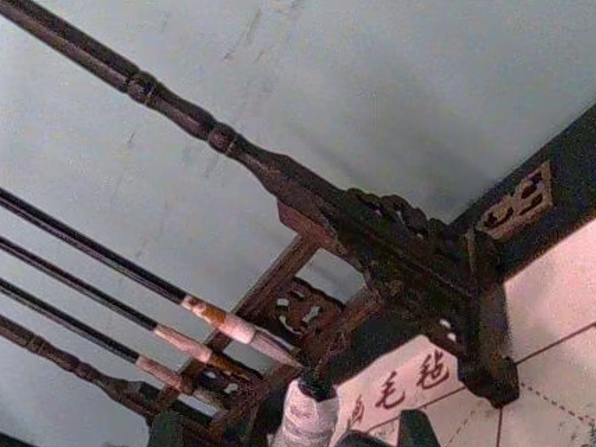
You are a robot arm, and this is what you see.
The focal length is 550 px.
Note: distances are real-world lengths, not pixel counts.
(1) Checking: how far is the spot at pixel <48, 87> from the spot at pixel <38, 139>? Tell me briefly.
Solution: Around 54 millimetres, point to point.
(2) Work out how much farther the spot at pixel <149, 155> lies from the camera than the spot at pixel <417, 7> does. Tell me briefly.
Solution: About 110 millimetres.
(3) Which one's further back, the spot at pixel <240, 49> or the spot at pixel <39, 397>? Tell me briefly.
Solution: the spot at pixel <39, 397>
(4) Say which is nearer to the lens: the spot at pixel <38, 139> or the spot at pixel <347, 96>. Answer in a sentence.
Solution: The spot at pixel <347, 96> is nearer the lens.
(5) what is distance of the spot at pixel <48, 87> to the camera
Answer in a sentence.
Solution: It's about 388 millimetres away.
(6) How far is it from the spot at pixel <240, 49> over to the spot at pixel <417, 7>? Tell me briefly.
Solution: ~105 millimetres
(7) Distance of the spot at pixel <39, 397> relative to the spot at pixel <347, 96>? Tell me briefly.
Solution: Roughly 677 millimetres.
